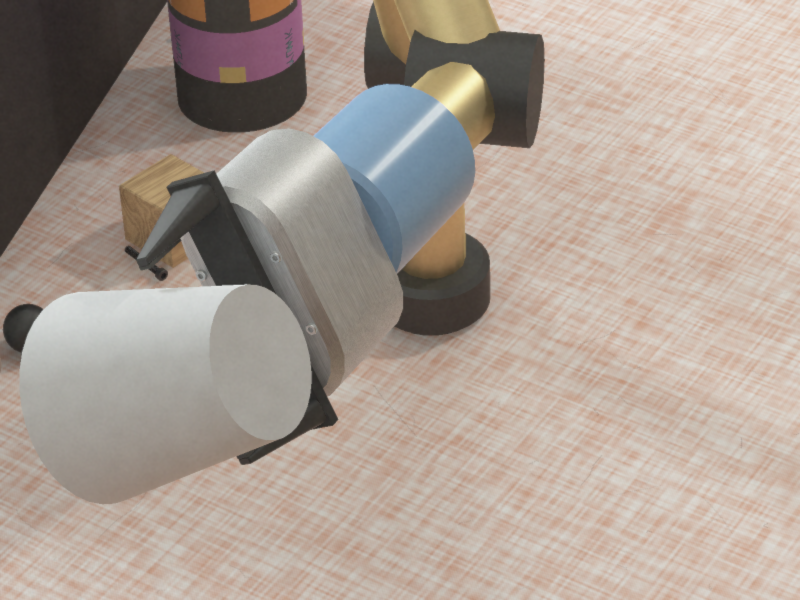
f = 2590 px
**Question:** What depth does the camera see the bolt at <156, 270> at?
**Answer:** 1.60 m

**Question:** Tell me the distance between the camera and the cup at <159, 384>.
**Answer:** 0.98 m

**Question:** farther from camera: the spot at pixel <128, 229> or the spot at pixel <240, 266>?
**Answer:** the spot at pixel <128, 229>

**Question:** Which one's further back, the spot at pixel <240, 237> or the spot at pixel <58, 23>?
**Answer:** the spot at pixel <58, 23>

